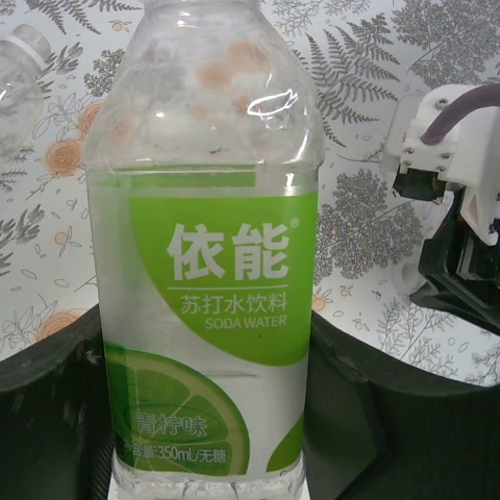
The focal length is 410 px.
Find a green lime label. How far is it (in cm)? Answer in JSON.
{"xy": [177, 422], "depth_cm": 9.8}
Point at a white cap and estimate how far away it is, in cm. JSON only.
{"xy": [26, 36], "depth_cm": 28.7}
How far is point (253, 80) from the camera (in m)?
0.09
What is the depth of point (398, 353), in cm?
32.7
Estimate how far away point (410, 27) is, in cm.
38.5
